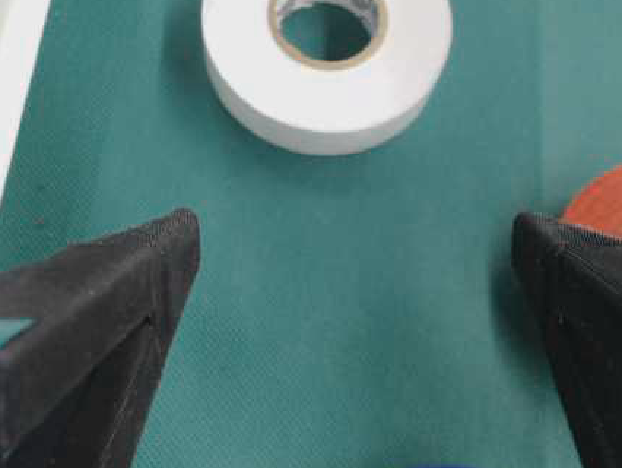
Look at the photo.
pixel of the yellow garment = no yellow garment visible
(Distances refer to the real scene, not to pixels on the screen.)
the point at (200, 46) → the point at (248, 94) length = 0.034m
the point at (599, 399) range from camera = 0.132m
